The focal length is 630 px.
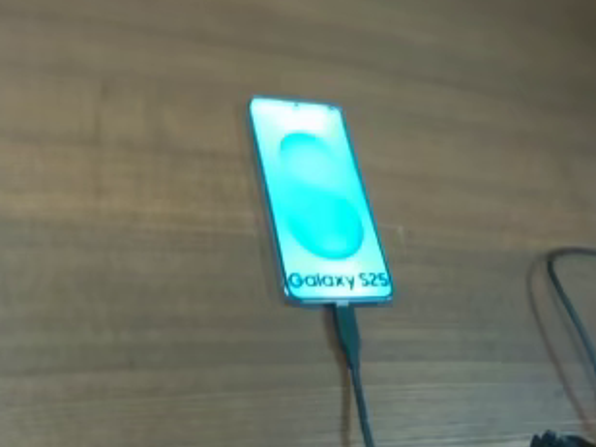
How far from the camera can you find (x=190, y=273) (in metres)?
0.333

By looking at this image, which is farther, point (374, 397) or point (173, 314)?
point (374, 397)

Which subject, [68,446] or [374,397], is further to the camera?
[374,397]

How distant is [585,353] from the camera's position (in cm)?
42.4

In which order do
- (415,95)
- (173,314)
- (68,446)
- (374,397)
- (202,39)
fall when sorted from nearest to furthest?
(68,446), (173,314), (374,397), (202,39), (415,95)

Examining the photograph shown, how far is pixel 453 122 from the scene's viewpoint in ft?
1.642

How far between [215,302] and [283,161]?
10.8 centimetres

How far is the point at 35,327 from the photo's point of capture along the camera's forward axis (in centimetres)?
28.3

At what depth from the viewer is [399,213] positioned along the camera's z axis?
42.2cm

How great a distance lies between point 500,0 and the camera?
64.3 centimetres

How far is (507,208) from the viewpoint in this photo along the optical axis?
0.472m

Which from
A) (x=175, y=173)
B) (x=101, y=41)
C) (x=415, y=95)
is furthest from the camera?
(x=415, y=95)

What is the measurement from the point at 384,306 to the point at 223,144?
0.139 m

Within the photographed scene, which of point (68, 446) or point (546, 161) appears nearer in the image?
point (68, 446)

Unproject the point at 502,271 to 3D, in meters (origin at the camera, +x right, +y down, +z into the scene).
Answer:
(0.136, 0.033, 0.432)

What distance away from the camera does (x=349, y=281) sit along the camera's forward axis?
1.192ft

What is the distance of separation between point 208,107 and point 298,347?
0.548 feet

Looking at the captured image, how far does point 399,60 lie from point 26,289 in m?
0.348

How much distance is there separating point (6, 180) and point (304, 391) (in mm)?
190

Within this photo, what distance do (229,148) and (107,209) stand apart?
3.64 inches

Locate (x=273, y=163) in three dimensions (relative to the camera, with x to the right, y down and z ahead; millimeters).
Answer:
(-16, -37, 389)

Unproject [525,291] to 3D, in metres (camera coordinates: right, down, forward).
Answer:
(0.152, 0.046, 0.431)

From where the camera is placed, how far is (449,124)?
0.498m
